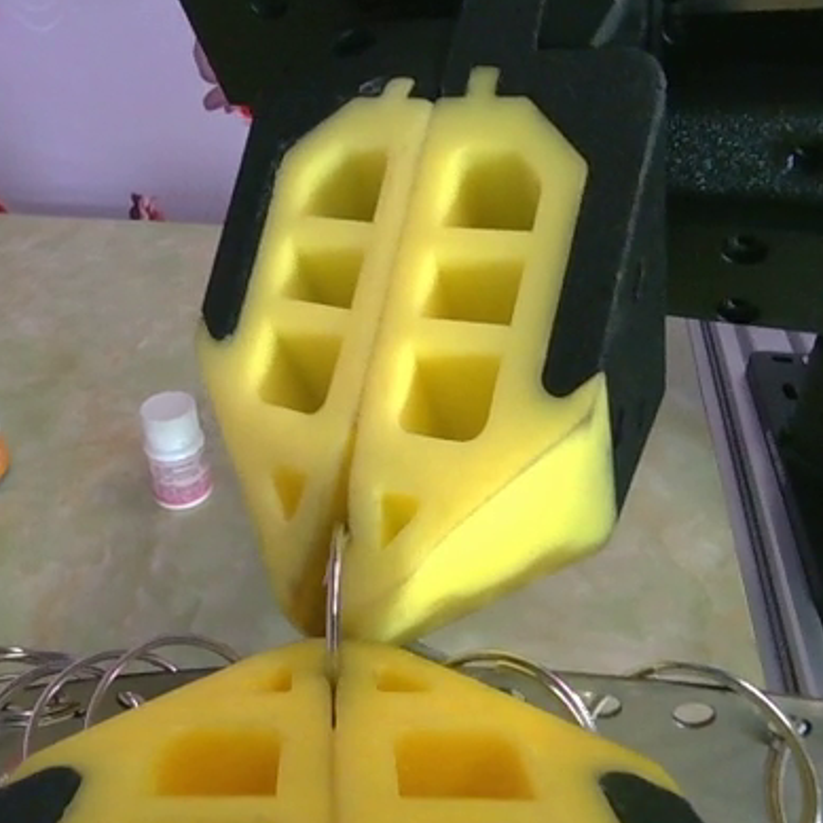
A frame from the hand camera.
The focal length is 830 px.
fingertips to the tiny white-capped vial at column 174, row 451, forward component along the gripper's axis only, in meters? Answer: 0.25 m.
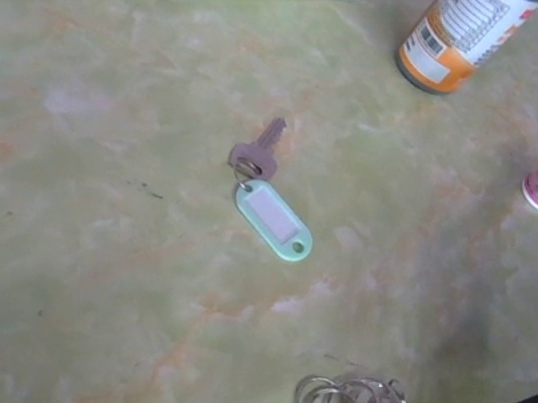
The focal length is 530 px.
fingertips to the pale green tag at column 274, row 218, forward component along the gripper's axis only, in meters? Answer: 0.17 m.
